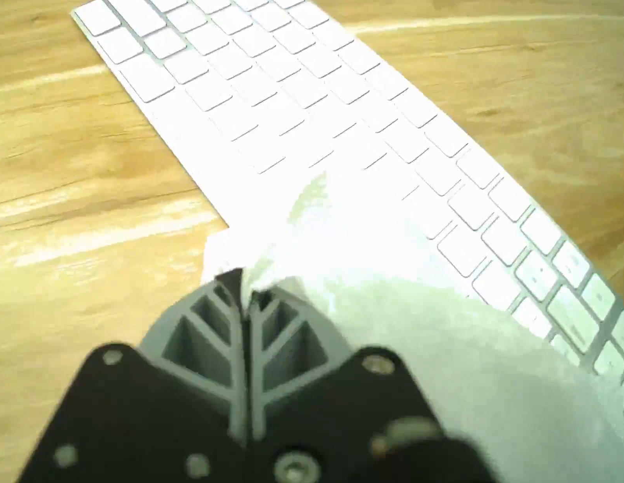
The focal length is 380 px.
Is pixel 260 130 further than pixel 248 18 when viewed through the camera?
No

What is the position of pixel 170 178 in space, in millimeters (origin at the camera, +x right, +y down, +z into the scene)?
(-55, -24, 143)

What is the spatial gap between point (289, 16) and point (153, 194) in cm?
12.1

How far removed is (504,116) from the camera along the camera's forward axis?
203 mm

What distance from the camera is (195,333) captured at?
87mm

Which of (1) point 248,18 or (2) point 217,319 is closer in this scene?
(2) point 217,319

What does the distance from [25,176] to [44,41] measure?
80mm

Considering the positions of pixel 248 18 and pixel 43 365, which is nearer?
pixel 43 365

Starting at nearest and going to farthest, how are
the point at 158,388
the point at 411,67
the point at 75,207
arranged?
the point at 158,388
the point at 75,207
the point at 411,67

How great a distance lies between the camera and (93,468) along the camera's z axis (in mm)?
49

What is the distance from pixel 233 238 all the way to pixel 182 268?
21 mm

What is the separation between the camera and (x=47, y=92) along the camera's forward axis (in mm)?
142

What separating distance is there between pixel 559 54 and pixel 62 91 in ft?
1.009

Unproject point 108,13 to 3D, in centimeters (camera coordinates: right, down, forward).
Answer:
(-10.0, -11.4, 15.9)

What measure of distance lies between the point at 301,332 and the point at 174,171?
0.294 feet

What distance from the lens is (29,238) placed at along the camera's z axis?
4.75 inches

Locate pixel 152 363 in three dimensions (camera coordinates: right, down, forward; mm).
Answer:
(-30, 24, 71)

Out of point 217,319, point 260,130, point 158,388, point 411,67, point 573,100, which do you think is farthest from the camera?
point 573,100

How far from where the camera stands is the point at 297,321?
9.0cm

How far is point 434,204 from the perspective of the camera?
0.160 metres

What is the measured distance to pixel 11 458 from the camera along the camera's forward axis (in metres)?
0.098

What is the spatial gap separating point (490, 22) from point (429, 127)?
130 mm

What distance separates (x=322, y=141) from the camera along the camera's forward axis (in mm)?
159
